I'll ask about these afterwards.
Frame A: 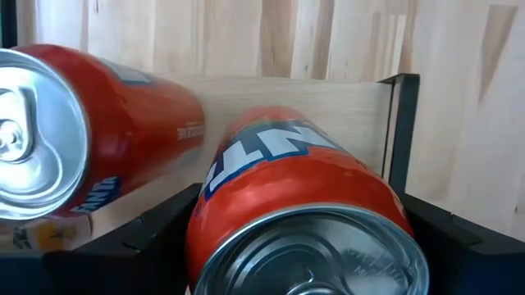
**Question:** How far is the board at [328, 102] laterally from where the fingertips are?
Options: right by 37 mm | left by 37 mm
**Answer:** right by 37 mm

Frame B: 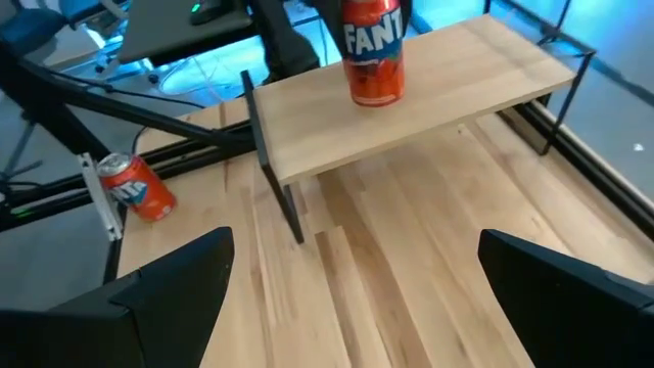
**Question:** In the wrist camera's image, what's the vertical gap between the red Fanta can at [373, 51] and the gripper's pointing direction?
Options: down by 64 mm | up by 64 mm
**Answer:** up by 64 mm

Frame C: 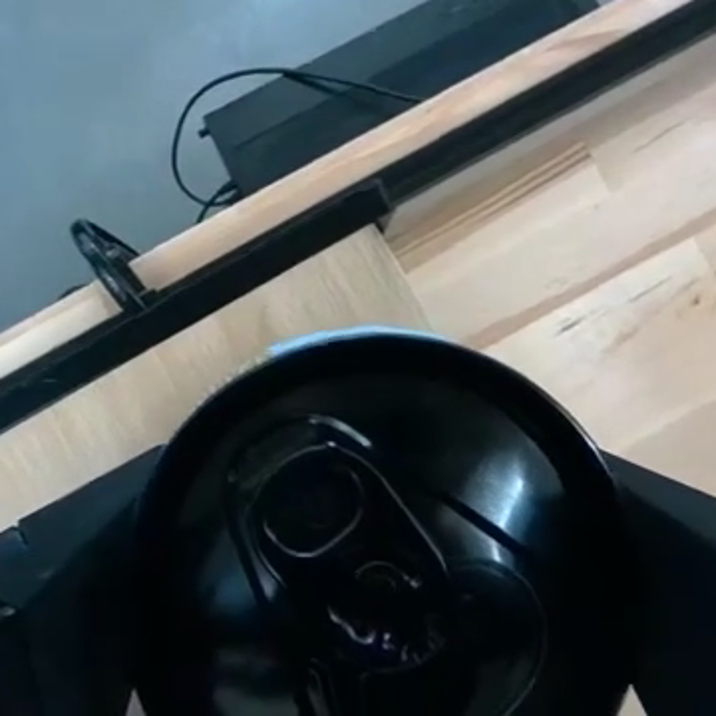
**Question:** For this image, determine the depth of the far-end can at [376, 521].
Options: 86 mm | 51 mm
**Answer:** 86 mm

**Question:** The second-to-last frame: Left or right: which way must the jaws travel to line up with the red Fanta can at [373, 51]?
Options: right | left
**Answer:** right

